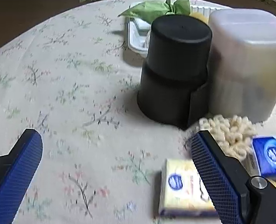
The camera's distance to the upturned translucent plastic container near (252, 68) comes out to 24 centimetres.
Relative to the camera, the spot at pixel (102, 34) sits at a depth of 43 centimetres.
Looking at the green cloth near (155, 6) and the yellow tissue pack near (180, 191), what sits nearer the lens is the yellow tissue pack.
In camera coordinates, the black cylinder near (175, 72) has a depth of 25 centimetres.
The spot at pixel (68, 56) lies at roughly 37 centimetres from the camera.
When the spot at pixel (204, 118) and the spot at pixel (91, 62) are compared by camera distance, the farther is the spot at pixel (91, 62).
